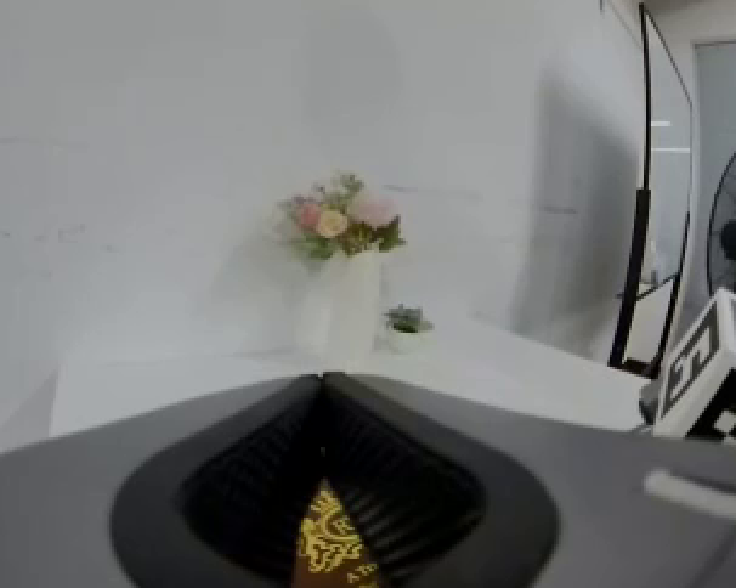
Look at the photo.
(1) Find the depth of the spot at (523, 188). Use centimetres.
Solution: 103.9
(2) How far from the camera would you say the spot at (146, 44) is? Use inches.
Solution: 14.1
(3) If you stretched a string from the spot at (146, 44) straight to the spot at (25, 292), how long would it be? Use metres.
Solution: 0.381
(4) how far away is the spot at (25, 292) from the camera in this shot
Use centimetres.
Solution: 36.2
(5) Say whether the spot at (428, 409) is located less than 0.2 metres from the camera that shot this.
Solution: yes
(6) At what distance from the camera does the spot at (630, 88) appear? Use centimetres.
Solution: 169.1
